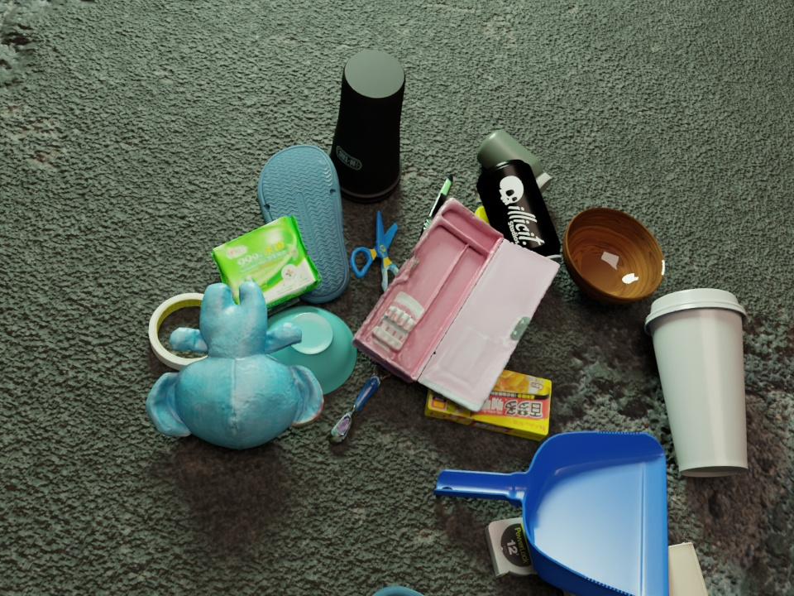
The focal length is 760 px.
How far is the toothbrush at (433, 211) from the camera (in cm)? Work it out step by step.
Edge pixels: (451, 174), (419, 239)
True span across the line of sight ≈ 10.1 cm
Span in the image = √((451 − 419)² + (239 − 174)²) = 72 px
Distance = focal length × true span / span in the image = 760 × 10.1 / 72 = 106.6 cm
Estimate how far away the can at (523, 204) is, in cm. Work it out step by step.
Edge pixels: (516, 159), (555, 260)
True span across the line of sight ≈ 14.8 cm
Span in the image = √((555 − 516)² + (260 − 159)²) = 108 px
Distance = focal length × true span / span in the image = 760 × 14.8 / 108 = 104.1 cm
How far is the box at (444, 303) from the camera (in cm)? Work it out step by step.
Edge pixels: (500, 233), (406, 380)
True span across the line of sight ≈ 21.6 cm
Span in the image = √((500 − 406)² + (380 − 233)²) = 174 px
Distance = focal length × true span / span in the image = 760 × 21.6 / 174 = 94.3 cm
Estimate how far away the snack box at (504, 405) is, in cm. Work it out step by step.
Edge pixels: (427, 392), (549, 420)
True span across the line of sight ≈ 15.5 cm
Span in the image = √((549 − 427)² + (420 − 392)²) = 125 px
Distance = focal length × true span / span in the image = 760 × 15.5 / 125 = 94.2 cm
